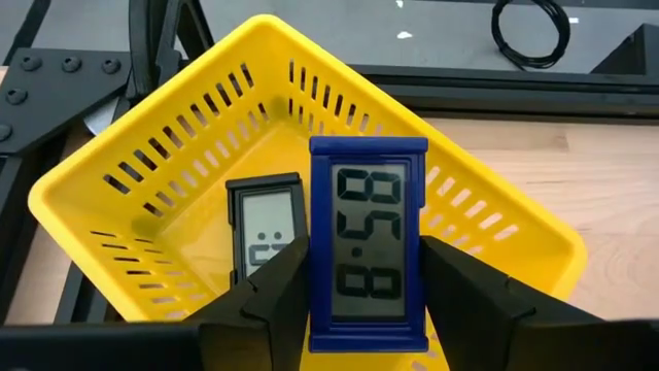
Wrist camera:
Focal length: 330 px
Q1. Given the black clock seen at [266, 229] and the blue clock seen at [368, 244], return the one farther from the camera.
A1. The black clock

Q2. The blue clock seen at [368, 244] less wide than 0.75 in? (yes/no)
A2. No

